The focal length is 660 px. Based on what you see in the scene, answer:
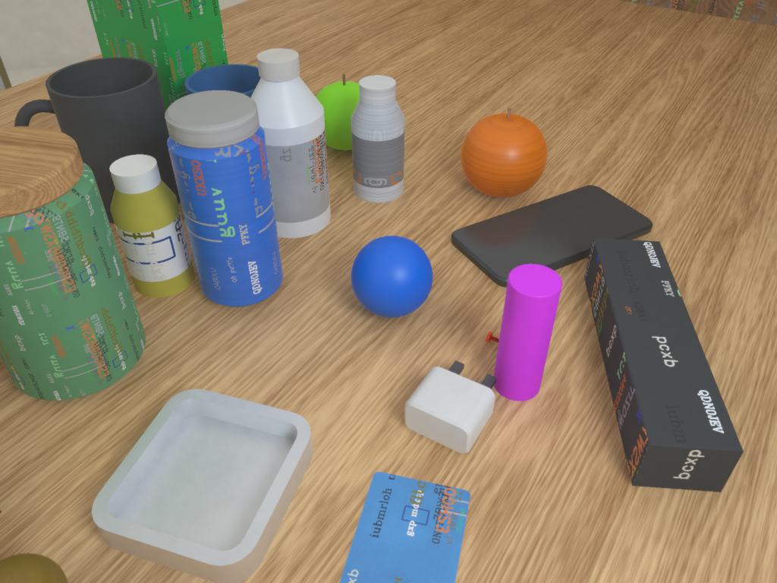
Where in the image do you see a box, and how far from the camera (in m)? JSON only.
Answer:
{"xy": [658, 371], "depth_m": 0.374}

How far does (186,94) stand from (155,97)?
0.168ft

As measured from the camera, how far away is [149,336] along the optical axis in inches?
17.74

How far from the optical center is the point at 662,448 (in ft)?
1.104

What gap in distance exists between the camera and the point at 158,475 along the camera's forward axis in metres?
0.361

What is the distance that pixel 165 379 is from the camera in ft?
1.379

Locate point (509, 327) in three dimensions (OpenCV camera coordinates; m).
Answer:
(0.069, 0.021, 0.375)

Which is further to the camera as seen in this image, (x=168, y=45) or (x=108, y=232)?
(x=168, y=45)

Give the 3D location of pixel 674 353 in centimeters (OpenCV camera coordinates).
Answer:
(16.8, 3.6, 38.6)

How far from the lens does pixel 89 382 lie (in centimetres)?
39.7

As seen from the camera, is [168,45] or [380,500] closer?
[380,500]

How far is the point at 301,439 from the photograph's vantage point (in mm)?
362

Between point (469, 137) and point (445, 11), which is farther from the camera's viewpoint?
point (445, 11)

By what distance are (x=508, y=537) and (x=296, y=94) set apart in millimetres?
331

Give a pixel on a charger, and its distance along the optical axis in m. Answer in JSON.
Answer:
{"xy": [451, 408], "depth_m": 0.370}

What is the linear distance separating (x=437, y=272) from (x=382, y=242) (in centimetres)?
8.0

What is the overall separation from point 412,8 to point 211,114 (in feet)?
2.343

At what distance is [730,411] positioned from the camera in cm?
40.0

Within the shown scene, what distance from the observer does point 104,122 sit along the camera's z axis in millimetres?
499
